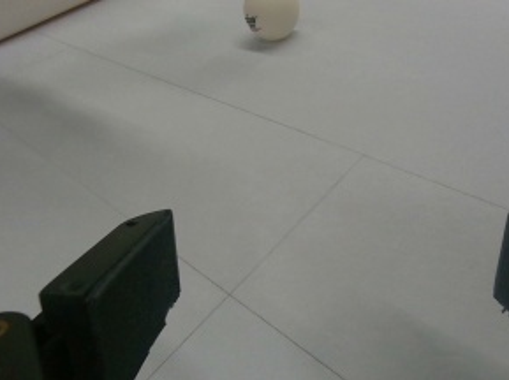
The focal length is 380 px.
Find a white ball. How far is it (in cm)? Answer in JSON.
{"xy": [277, 27], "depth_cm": 26.6}
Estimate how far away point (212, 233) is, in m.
0.166
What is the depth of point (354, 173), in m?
0.179
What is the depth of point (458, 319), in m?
0.126
